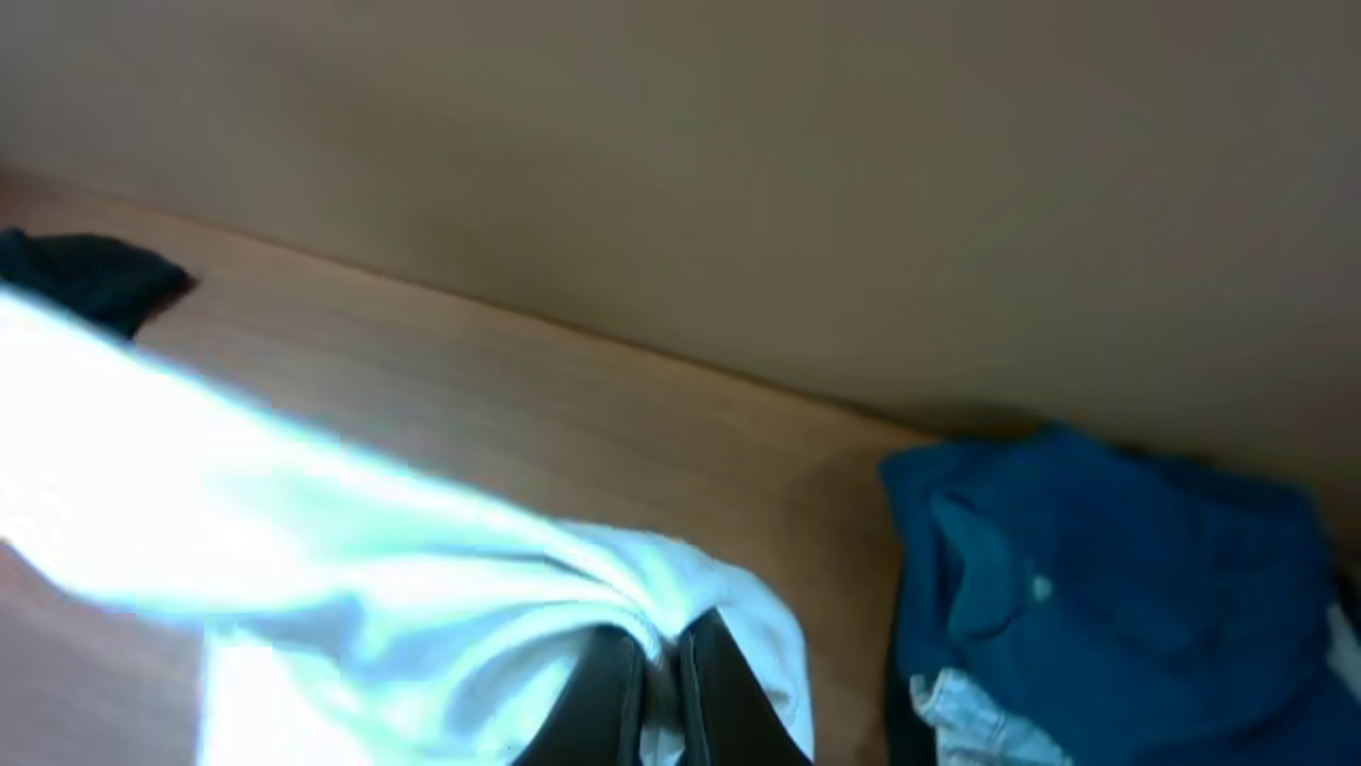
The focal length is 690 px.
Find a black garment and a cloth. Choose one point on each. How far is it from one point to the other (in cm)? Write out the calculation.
Black garment: pixel (96, 275), depth ~ 65.1 cm
Cloth: pixel (1117, 573), depth ~ 38.5 cm
Gap in the image plane ~ 82.7 cm
Depth gap = 65.1 - 38.5 = 26.6 cm
Straight-line distance = sqrt(gap in the image plane**2 + depth gap**2) = sqrt(82.7**2 + 26.6**2) = 86.9 cm
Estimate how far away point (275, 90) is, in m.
0.495
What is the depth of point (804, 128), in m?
0.363
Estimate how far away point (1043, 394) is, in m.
0.478
